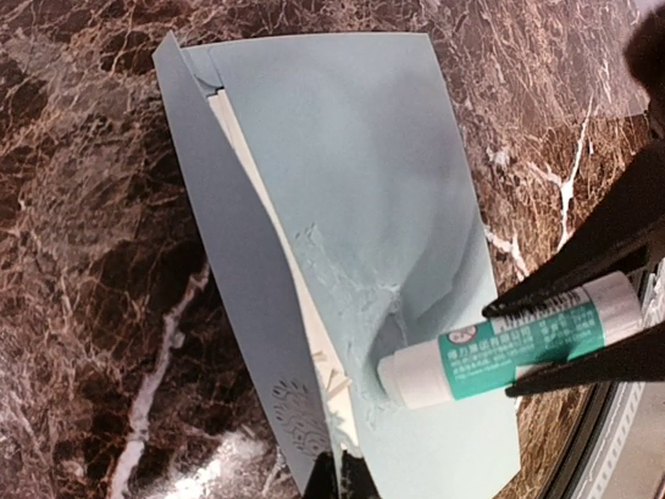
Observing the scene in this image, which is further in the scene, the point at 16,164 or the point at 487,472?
the point at 487,472

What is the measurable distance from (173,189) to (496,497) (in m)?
0.209

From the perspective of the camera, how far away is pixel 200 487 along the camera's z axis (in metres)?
0.108

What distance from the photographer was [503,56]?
0.620ft

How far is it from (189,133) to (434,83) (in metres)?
0.106

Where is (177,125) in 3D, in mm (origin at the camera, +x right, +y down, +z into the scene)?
(-41, -33, 102)

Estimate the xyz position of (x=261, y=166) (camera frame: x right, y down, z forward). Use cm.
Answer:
(-2.1, -2.4, 11.9)

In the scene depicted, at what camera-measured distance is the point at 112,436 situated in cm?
9.6

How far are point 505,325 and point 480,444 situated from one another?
0.085 meters

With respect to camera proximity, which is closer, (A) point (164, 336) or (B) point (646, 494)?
(A) point (164, 336)

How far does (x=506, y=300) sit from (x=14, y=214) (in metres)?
0.141

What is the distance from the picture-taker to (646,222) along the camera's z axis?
0.281 feet

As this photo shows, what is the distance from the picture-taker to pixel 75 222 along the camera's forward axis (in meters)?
0.093

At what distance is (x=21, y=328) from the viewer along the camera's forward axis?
3.35 inches

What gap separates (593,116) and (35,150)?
31.4cm

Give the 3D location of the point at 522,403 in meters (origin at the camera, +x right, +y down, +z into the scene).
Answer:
(0.097, 0.079, 0.190)

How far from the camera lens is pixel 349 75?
13.7 centimetres

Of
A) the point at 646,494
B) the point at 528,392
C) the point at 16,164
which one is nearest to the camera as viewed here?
the point at 16,164

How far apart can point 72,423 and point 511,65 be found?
0.789 ft

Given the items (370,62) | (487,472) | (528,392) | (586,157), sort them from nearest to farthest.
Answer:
(528,392) → (370,62) → (487,472) → (586,157)

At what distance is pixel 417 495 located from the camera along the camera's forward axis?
150mm

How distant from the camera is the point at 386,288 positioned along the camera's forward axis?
14.2 cm

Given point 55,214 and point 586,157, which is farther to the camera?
point 586,157
